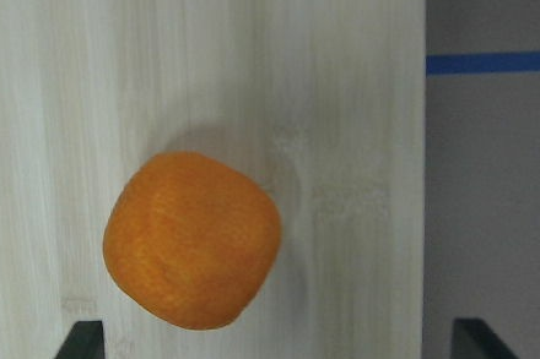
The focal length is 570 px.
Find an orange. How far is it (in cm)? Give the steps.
Location: (192, 238)
Edge pixels: (117, 203), (265, 277)
Apparent size = sqrt((265 - 117)^2 + (277 - 203)^2) = 165 px
Actual size ≈ 6.8 cm
Distance from the camera = focal length * actual size / apparent size = 570 * 6.8 / 165 = 23.5 cm
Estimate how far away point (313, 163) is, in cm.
27.7
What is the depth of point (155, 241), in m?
0.221
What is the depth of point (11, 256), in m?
0.296
